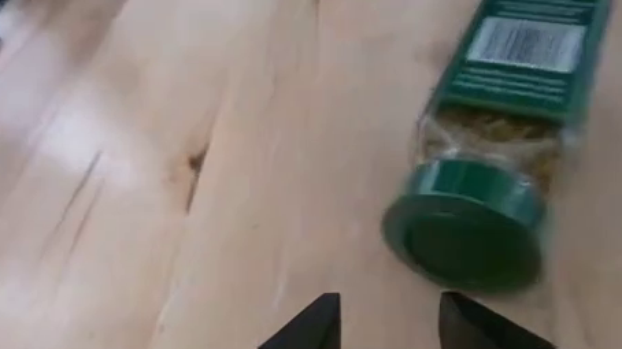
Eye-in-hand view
1. The green-capped spice jar — left of the gripper or not? (yes/no)
no
2. how far the cap from gripper fingers
Tell me briefly.
Straight-line range from the fingertips to the cap: 31 mm.
3. Is the dark green label left or right of the gripper, and by how much? Answer in a sentence.
The horizontal offset in the image from the tool tip to the dark green label is 42 mm right.
4. how far in front of the tool tip is the dark green label, along the approach
Answer in a sentence.
In the pointing direction, the distance still to close between the jaws and the dark green label is 47 mm.
5. How far should the end effector advance along its axis to be level with the green-capped spice jar? Answer in a sentence.
Ignoring sideways offset, the green-capped spice jar is ahead of the fingertips along the gripper's pointing direction by 30 mm.
6. vertical distance from gripper axis to the green-capped spice jar (tool frame)? Answer in a sentence.
In the gripper's own frame, the green-capped spice jar's up/down displacement from the approach line is 47 mm up.
